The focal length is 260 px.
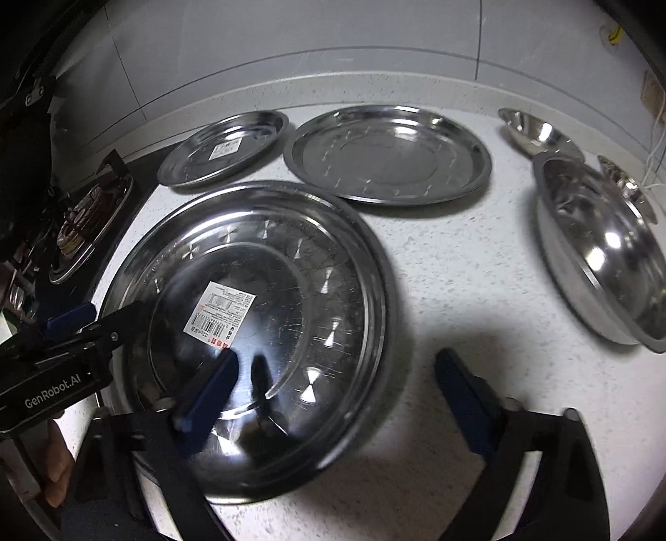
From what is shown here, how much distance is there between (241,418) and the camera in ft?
0.38

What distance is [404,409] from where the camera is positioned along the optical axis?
112 millimetres

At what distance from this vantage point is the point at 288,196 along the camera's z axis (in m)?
0.18

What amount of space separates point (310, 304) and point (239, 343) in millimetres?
47

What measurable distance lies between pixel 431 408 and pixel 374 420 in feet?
0.10

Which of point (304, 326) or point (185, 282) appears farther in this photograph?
point (185, 282)

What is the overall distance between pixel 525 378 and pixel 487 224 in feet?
0.37

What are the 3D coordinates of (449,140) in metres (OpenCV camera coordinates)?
(0.126, -0.148, 0.220)

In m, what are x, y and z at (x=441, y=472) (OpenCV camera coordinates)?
(0.054, 0.094, 0.091)

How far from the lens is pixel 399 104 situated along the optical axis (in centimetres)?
30.7

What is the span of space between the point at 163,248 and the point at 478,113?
438 millimetres

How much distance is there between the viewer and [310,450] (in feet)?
0.31

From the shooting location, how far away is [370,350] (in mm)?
122

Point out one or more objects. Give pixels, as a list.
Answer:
- small bowl (537, 131)
- big bowl (604, 246)

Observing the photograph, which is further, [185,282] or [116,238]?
[116,238]

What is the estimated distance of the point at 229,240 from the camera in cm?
18.4

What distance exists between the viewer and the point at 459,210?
17.4cm

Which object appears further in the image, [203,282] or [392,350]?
[203,282]
